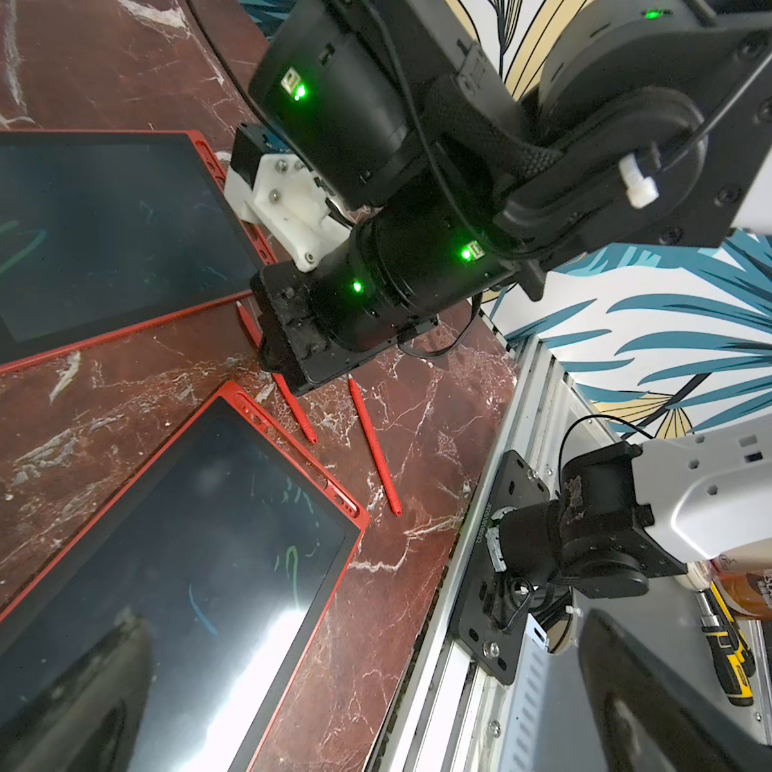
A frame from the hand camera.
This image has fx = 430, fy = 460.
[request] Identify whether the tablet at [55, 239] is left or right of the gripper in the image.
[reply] Hmm, left.
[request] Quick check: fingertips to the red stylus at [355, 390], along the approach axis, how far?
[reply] About 27.0 cm along the axis.
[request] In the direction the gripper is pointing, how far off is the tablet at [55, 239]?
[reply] Roughly 21.6 cm.
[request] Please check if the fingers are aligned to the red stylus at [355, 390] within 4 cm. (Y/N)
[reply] N.
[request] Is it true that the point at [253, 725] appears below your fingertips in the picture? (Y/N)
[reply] Y.
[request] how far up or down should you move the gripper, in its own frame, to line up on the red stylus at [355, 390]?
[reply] Go 8.6 cm down.
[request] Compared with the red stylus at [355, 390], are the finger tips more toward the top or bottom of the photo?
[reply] The finger tips are nearer the bottom of the photo than the red stylus at [355, 390].
